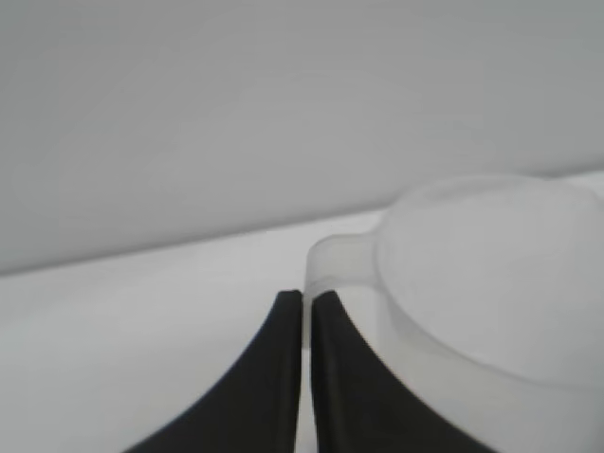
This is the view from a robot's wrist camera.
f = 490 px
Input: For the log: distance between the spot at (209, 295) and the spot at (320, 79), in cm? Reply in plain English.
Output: They're about 15.9 cm apart.
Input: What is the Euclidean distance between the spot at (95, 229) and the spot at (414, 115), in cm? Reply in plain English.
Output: My estimate is 24.6 cm.
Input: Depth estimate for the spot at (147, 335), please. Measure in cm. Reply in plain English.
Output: 31.2 cm.
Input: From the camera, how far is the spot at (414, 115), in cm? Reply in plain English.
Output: 32.6 cm.
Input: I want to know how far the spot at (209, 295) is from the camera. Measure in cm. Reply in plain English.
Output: Its depth is about 33.0 cm.
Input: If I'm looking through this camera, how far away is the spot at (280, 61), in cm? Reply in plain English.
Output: It's about 29.3 cm away.
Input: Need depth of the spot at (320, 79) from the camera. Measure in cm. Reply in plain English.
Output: The camera is 30.3 cm from the spot at (320, 79).
